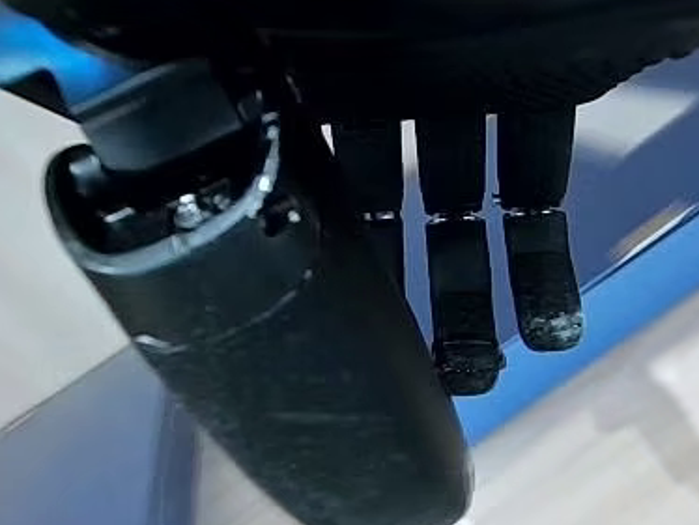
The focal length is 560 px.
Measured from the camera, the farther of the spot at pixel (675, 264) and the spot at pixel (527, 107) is the spot at pixel (675, 264).
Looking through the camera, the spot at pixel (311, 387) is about 2.6 inches away.
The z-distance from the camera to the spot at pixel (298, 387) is 2.6 inches.
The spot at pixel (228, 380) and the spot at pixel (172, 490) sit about 11.0 inches from each other.
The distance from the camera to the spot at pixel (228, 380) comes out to 2.5 inches.
